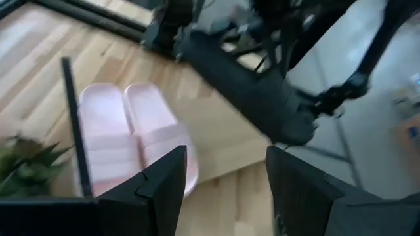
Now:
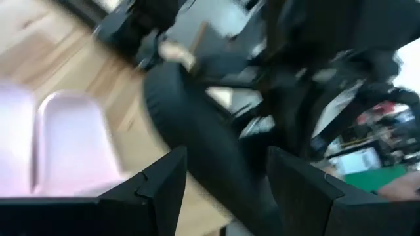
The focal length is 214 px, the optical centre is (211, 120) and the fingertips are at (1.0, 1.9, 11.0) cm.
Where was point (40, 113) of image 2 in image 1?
[125, 97]
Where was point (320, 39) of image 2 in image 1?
out of view
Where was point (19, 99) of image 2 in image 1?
[112, 92]
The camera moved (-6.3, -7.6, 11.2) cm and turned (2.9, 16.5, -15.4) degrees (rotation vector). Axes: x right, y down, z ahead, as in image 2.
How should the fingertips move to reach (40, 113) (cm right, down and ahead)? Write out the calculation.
Same point in image 1: (125, 97)
Lens distortion: small
Corrected for the turn = (125, 97) rotated by (-2.9, -16.5, 15.4) degrees = (53, 70)
Shift in y = 70 − 113 = -43 px
Pixels from centre = 70 − 120 = -50 px
Depth = (focal length × move down − pixels from centre × move ahead) / shift = (214 × (-7.6) − (-50) × 11.2) / (-43) = (-1626.4 − (-560)) / (-43) = -1066.4 / (-43) = 24.8 cm
Right of the camera ≈ -20.2 cm
Down from the camera ≈ -0.8 cm
Offset = (right, down, depth) − fingertips = (-20.2, -0.8, 24.8) − (1.0, 1.9, 11.0) = (-21.2, -2.7, 13.8) cm
Would the fingertips close on that exact spot? no
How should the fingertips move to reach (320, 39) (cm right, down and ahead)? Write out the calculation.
Same point in image 1: out of view, so can't triangulate
Estimated depth ≈ 15.7 cm
Right of the camera = (x − centre x) × depth / focal length = (320 − 211) × 15.7 / 214 = 8.0 cm
Down from the camera = (y − centre y) × depth / focal length = (39 − 120) × 15.7 / 214 = -5.9 cm
Offset = (right, down, depth) − fingertips = (8.0, -5.9, 15.7) − (1.0, 1.9, 11.0) = (7.0, -7.8, 4.7) cm
Would the fingertips close on that exact spot? no
